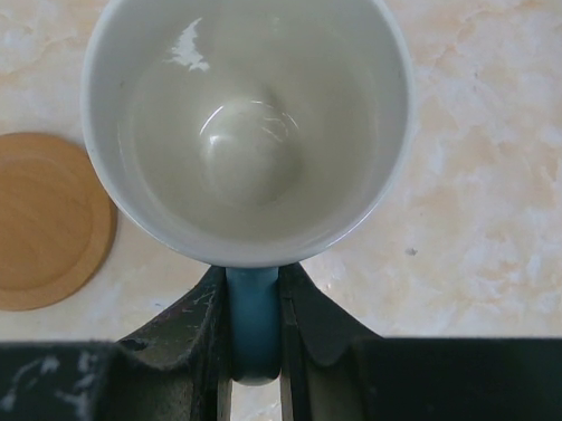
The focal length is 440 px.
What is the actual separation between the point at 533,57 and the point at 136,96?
25.5 centimetres

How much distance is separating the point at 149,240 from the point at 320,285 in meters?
0.094

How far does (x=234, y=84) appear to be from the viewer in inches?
5.57

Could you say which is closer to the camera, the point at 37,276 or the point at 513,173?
the point at 37,276

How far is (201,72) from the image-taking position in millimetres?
132

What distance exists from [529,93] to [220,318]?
0.255 metres

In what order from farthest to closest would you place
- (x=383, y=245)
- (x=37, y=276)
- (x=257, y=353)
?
(x=383, y=245) > (x=37, y=276) > (x=257, y=353)

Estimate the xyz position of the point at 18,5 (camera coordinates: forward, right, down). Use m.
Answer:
(0.232, -0.144, -0.113)

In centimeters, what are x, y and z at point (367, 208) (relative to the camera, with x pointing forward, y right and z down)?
(10.2, 2.0, -0.1)

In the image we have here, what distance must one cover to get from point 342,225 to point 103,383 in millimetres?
78

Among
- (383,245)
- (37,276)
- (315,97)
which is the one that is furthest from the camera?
(383,245)

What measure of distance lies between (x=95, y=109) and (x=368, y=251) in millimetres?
174

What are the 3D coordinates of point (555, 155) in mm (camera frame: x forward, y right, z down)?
(263, 165, -33)

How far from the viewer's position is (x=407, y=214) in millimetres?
247

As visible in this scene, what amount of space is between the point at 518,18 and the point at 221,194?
0.237 meters

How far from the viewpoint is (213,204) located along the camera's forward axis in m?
0.147

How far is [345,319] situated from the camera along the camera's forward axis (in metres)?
0.090

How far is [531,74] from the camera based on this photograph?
268 millimetres

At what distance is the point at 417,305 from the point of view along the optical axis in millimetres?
242

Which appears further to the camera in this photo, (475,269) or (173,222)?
(475,269)

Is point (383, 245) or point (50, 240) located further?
point (383, 245)

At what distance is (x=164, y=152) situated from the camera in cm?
13.3

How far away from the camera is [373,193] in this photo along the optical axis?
105 mm
